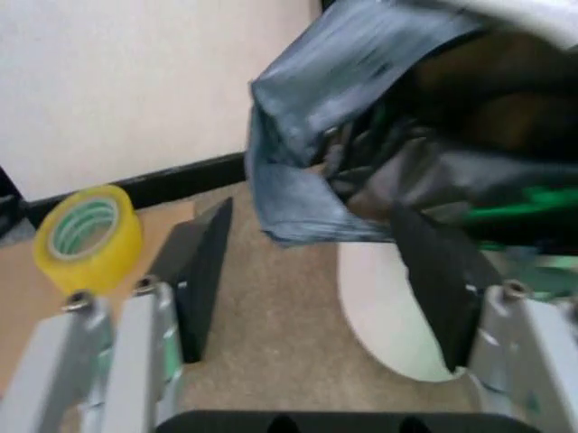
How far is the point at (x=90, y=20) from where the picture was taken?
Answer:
37.6 centimetres
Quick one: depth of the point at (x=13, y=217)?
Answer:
52.0 centimetres
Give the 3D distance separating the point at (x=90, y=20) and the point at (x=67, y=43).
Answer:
4.2 centimetres
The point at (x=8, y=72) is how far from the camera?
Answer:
38.4 centimetres
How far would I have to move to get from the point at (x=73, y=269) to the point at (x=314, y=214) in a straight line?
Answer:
32.8 centimetres
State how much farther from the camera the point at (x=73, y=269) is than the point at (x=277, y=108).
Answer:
16.9 centimetres
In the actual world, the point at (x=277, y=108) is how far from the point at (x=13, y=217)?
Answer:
59.7 centimetres
